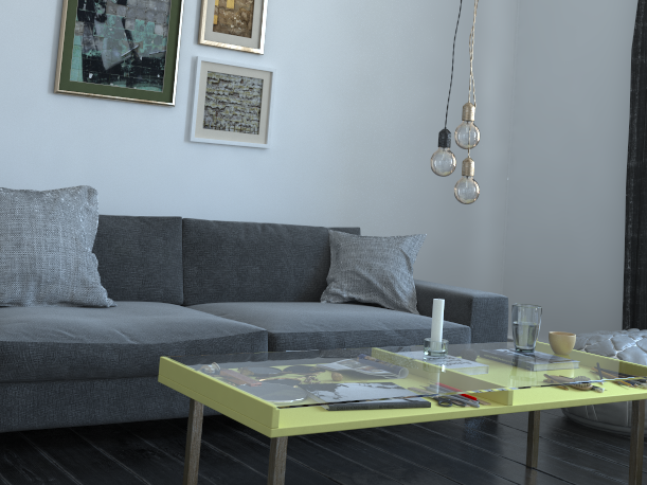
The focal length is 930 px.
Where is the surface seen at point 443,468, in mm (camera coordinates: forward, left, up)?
(3139, -392, -727)

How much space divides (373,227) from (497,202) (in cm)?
92

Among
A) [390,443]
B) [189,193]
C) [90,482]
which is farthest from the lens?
[189,193]

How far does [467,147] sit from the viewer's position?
8.51 ft

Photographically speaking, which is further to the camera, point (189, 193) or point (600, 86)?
point (600, 86)

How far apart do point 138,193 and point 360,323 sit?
4.27ft

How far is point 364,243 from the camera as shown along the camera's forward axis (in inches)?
170

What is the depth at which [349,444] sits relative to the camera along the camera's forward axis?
11.1 feet

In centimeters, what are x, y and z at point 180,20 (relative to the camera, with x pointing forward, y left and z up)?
(433, 67, 104)

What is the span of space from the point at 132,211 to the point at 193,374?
6.78 ft

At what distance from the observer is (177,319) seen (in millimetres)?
3390

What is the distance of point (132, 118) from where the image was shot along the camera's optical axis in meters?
4.28

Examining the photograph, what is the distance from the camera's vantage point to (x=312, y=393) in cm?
930

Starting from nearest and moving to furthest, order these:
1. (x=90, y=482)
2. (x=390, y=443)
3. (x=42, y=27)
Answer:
(x=90, y=482) → (x=390, y=443) → (x=42, y=27)

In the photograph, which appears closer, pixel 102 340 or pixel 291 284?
pixel 102 340

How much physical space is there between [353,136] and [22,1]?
1805 mm

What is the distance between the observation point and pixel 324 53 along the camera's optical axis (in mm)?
4802

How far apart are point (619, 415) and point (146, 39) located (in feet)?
8.56

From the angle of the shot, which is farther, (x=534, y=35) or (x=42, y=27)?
(x=534, y=35)

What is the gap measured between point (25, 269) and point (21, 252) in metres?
0.06

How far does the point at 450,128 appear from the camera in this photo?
530cm

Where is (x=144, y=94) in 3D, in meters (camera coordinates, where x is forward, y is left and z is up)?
(4.28, 0.82, 0.68)

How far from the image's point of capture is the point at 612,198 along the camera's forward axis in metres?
4.91
